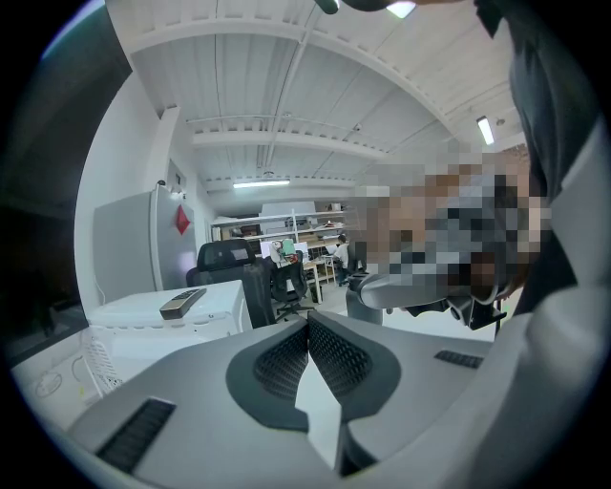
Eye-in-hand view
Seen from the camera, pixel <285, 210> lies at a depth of 428 centimeters.
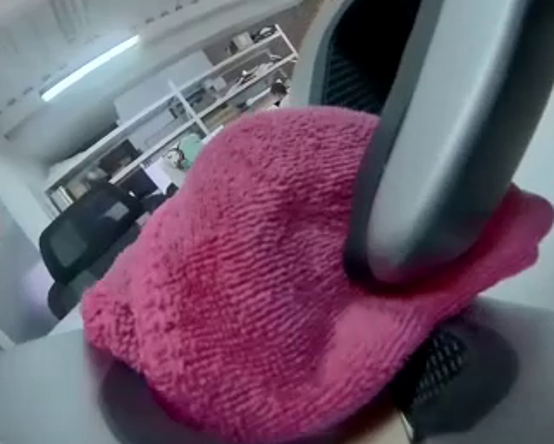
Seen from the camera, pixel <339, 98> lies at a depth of 10 centimeters.
